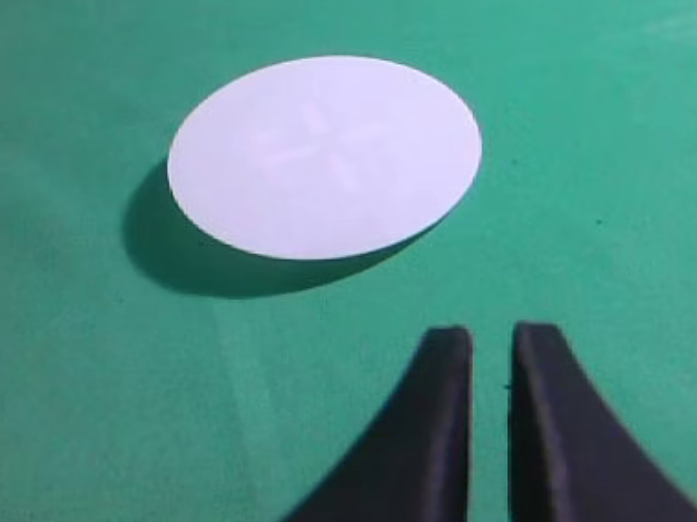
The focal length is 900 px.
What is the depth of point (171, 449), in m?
0.261
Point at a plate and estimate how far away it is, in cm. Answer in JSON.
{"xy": [326, 157], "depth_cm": 34.5}
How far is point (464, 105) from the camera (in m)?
0.366
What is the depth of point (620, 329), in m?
0.274
